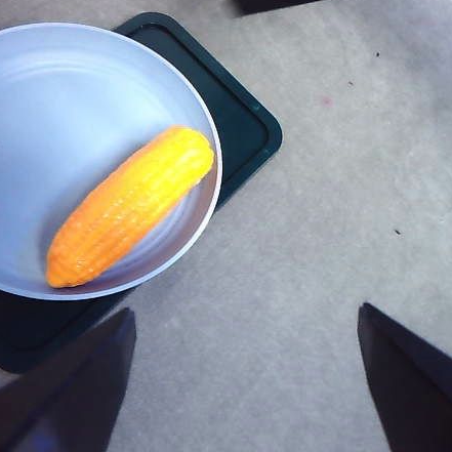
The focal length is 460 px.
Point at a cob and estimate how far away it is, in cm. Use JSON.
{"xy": [130, 207], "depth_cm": 29.3}
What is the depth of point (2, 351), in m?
0.28
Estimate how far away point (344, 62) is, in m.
0.46
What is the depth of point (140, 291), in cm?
32.3
